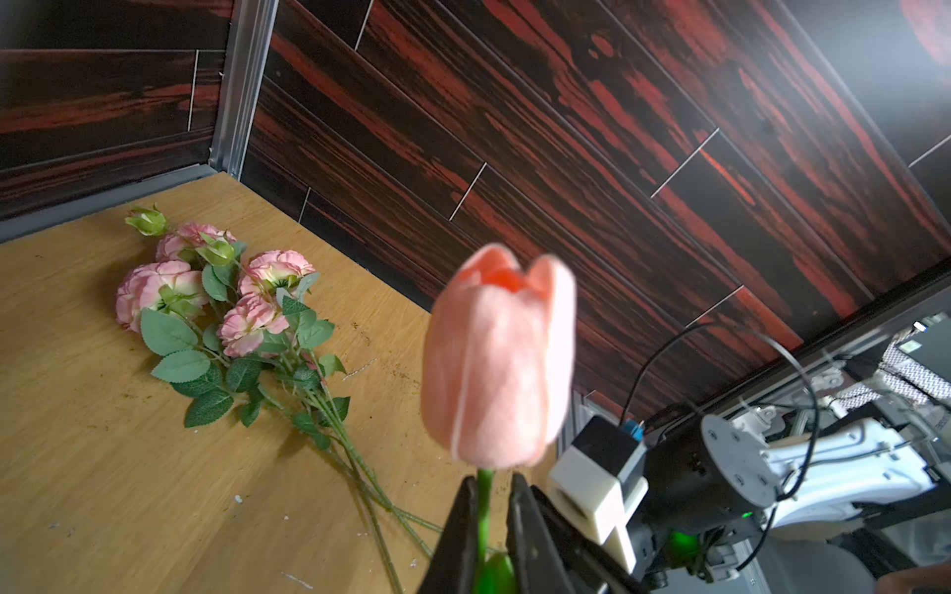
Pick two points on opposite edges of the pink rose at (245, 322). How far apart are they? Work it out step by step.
Physical size ~ 4.5 cm
Opposite edges: (234, 306), (260, 344)
Size in pixels = sqrt((260 - 234)**2 + (344 - 306)**2) = 46 px
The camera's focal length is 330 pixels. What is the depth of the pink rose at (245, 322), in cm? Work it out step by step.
Depth = focal length * physical size / size in pixels = 330 * 4.5 / 46 = 32.3 cm
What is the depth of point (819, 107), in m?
0.415
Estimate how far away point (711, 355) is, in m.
0.637
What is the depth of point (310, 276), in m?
0.397
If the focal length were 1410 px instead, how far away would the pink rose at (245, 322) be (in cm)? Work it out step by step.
Depth = focal length * physical size / size in pixels = 1410 * 4.5 / 46 = 137.9 cm
